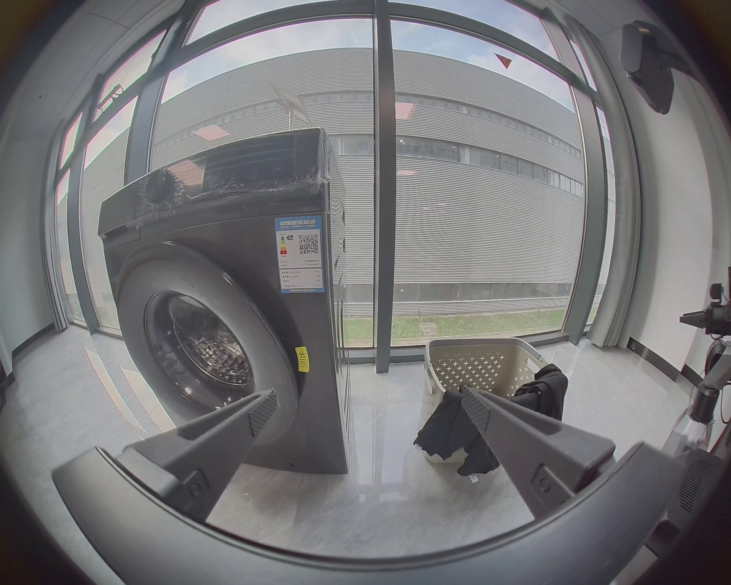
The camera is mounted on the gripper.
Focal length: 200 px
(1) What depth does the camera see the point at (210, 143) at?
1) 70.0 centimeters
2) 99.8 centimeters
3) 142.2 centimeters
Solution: 1)
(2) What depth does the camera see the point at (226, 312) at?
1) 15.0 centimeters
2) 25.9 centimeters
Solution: 2)
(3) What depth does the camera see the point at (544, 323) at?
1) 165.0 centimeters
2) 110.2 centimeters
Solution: 2)
